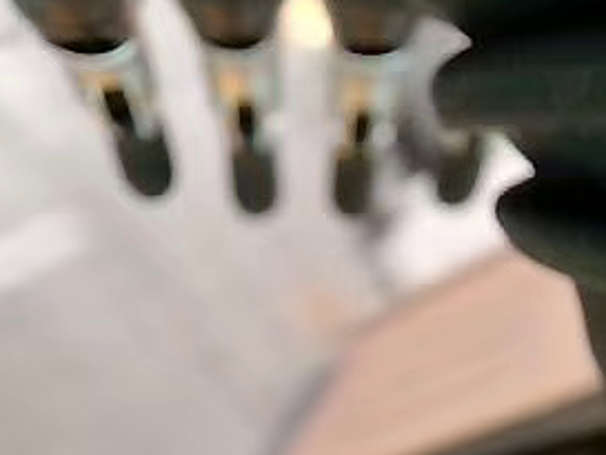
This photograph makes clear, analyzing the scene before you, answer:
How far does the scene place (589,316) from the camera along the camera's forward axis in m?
0.070

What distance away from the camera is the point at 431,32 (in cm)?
11.4

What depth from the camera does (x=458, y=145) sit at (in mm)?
138

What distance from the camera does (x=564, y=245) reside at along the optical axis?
0.217ft

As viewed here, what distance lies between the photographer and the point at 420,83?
127 mm

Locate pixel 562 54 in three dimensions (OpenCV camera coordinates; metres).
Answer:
(0.023, -0.015, 0.064)

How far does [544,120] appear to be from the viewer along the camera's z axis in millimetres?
65

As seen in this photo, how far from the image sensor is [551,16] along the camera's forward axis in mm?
68

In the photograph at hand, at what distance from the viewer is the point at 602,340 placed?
0.069 meters

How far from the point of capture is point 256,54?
12.6cm

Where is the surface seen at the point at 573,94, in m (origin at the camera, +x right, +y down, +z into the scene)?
(0.023, -0.011, 0.062)
